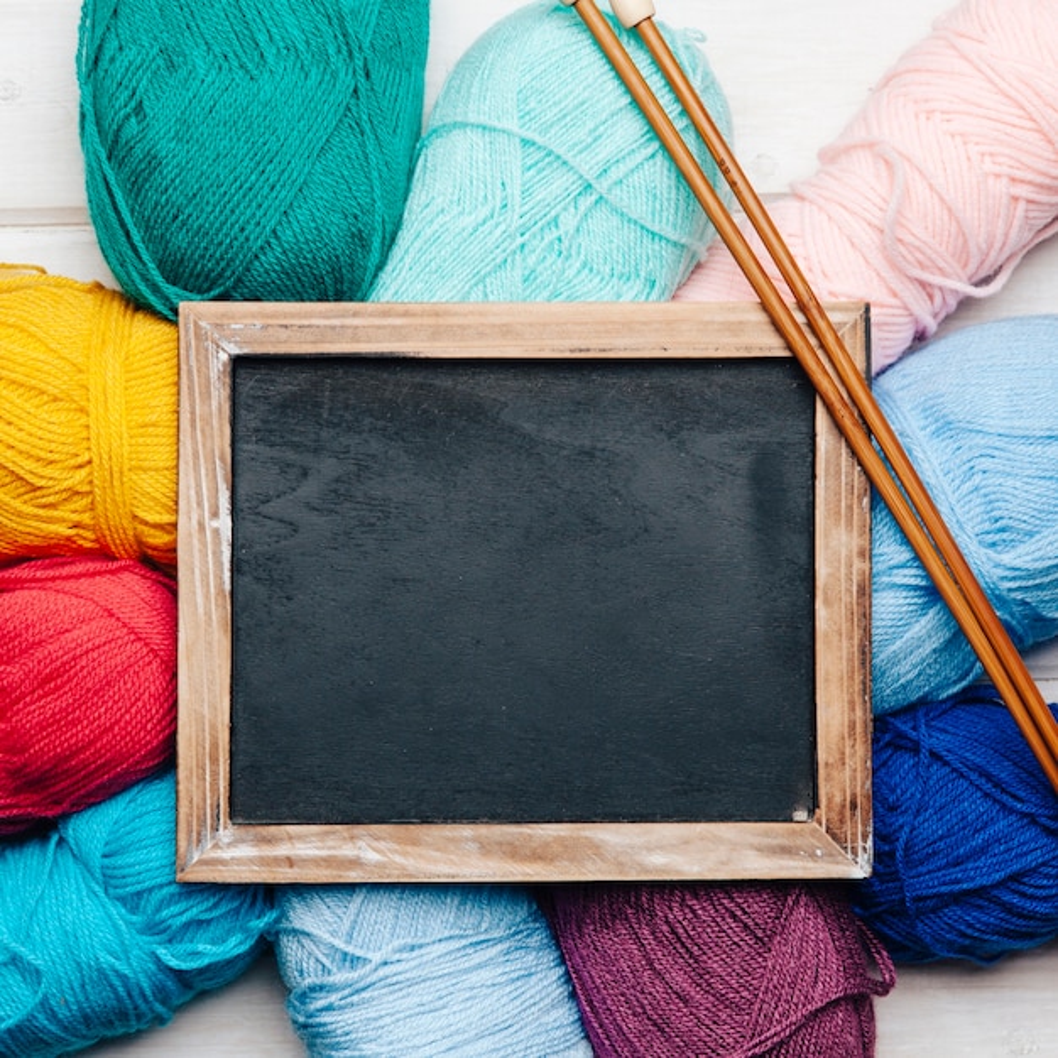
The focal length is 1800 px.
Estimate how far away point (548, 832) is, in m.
0.511
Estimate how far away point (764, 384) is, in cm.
51.0
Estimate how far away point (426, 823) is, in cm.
51.2
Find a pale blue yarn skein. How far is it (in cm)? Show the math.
Pixel: (426, 970)
Opposite edges: (278, 950), (565, 991)
Size in pixels = √((565 − 278)² + (991 − 950)²) = 290 px
True size ≈ 8.3 cm
Distance = focal length × true size / size in pixels = 1800 × 8.3 / 290 = 51.5 cm
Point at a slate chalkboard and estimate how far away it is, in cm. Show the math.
Pixel: (516, 580)
Opposite edges: (181, 529), (861, 631)
Size in pixels = √((861 − 181)² + (631 − 529)²) = 688 px
True size ≈ 19.6 cm
Distance = focal length × true size / size in pixels = 1800 × 19.6 / 688 = 51.3 cm
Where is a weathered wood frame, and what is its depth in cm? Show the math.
Pixel: (507, 840)
Opposite edges: (183, 526), (867, 714)
Size in pixels = √((867 − 183)² + (714 − 526)²) = 709 px
True size ≈ 20.1 cm
Distance = focal length × true size / size in pixels = 1800 × 20.1 / 709 = 51.0 cm
